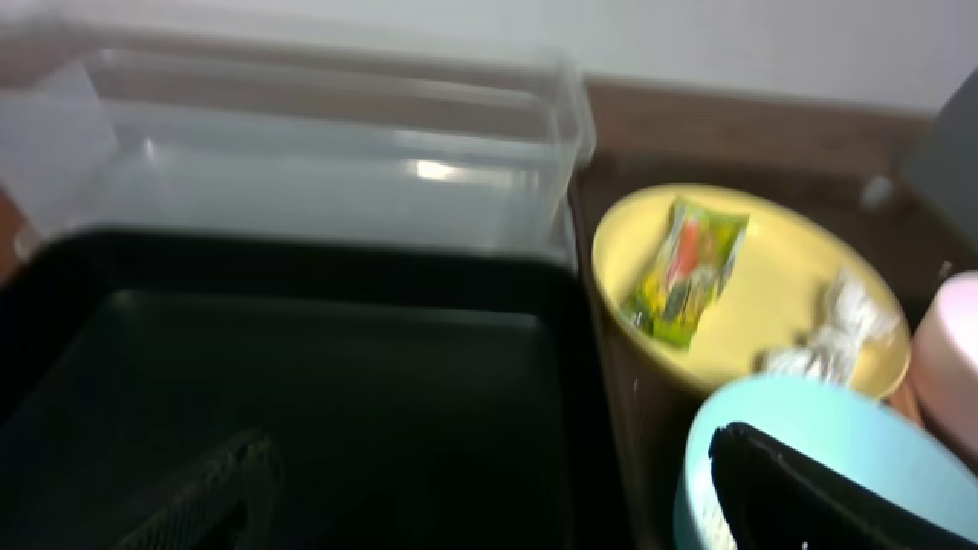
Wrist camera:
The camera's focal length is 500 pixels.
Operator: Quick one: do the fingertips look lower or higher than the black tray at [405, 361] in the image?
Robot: Lower
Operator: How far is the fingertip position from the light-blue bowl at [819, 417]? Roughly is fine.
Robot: 20 cm
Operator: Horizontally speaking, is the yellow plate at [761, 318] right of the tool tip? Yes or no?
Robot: Yes
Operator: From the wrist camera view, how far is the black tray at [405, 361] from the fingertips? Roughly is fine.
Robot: 17 cm
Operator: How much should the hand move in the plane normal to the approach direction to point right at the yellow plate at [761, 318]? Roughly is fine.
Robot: Right by 17 cm and down by 8 cm
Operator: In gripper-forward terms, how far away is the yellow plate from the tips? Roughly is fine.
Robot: 19 cm
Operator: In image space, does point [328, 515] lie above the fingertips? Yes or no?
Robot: No
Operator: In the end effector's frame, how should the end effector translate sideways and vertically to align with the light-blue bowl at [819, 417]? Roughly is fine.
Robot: Right by 15 cm and down by 9 cm
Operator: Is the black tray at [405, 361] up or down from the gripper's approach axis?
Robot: Down
